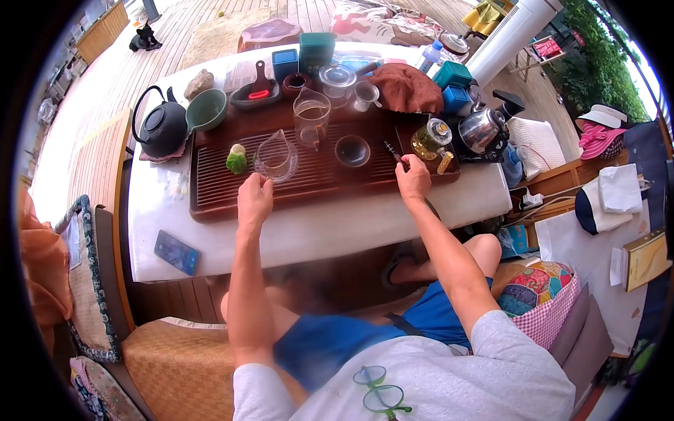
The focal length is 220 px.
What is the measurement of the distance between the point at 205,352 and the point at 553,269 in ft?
3.94

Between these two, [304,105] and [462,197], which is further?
[462,197]

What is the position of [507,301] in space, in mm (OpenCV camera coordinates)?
(552, 304, 503)

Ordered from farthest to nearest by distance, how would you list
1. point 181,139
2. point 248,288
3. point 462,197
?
1. point 462,197
2. point 181,139
3. point 248,288

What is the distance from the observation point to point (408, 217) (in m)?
0.55

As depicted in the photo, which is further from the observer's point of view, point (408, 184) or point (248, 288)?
point (408, 184)

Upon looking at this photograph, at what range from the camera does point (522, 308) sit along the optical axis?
43.5 cm

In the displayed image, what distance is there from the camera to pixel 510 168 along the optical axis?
2.453 ft

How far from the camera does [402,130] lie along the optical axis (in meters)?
0.59

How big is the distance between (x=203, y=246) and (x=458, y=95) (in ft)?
2.92

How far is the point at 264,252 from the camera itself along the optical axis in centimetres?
50.8

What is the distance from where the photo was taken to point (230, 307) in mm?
307

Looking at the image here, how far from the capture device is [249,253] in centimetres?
32.8

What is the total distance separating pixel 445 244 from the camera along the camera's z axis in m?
0.38

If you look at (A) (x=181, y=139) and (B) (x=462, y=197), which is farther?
(B) (x=462, y=197)

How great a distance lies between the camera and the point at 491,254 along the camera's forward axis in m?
0.48

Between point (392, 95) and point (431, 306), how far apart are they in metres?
0.60

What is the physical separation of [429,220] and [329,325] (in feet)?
1.08

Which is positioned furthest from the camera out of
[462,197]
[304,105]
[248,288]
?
[462,197]

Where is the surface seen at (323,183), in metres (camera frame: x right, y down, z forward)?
(-0.034, -0.068, 0.549)

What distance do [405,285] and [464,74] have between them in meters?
0.89

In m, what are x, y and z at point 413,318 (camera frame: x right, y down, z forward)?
(0.203, 0.293, 0.512)

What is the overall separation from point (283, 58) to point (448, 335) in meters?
0.87
